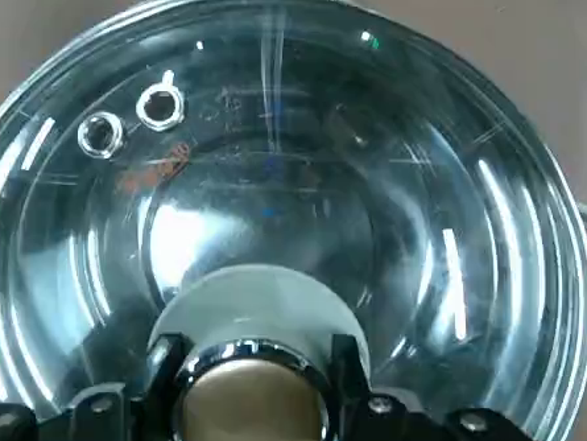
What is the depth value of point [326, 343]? 14.6 centimetres.
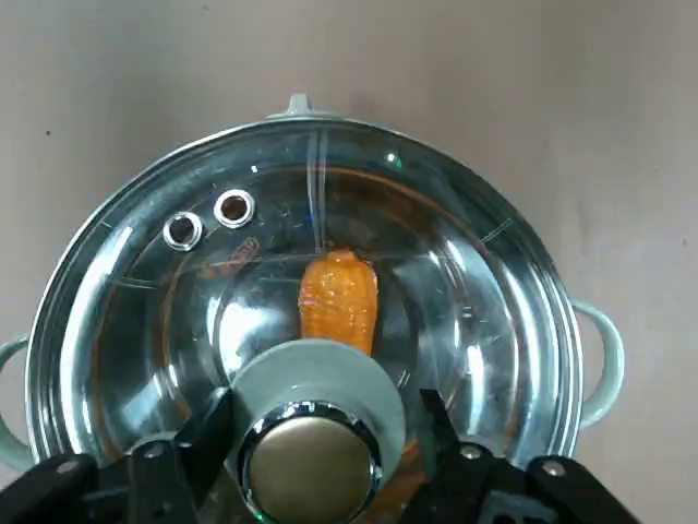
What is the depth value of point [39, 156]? 29.6 centimetres.
